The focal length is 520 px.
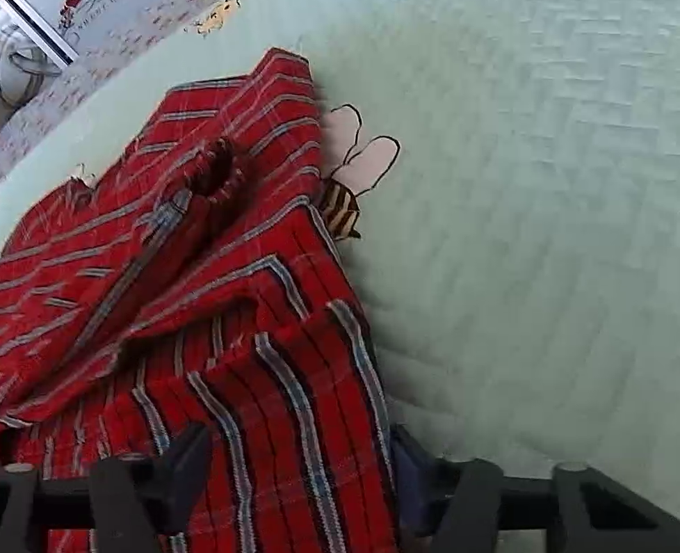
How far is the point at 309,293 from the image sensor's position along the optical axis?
7.62 inches

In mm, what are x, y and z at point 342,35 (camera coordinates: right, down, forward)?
(4, -182, 363)

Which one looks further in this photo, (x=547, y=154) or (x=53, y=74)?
(x=53, y=74)

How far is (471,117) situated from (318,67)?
0.16 metres

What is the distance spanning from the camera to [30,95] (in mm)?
2052

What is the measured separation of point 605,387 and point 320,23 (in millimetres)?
372

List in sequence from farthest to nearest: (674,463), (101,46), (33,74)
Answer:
(33,74)
(101,46)
(674,463)

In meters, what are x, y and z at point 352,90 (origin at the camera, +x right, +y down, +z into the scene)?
(0.009, -0.114, 0.302)

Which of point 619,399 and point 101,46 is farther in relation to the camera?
point 101,46

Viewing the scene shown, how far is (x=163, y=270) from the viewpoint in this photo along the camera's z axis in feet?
0.79

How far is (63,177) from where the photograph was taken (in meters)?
0.54

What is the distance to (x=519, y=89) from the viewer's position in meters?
0.23

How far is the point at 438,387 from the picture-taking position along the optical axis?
0.532 ft

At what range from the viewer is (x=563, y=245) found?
169 millimetres

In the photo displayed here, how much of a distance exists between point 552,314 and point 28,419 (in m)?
0.27

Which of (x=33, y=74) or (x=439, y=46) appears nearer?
(x=439, y=46)

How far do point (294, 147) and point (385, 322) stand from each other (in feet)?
0.39

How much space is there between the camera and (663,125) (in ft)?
0.57

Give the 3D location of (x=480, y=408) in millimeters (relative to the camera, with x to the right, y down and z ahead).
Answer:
(43, 40, 151)

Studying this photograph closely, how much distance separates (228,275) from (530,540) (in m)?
0.16

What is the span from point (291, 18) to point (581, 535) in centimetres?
48.4

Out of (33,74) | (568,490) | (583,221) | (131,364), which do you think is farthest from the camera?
(33,74)

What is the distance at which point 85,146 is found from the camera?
0.56 metres
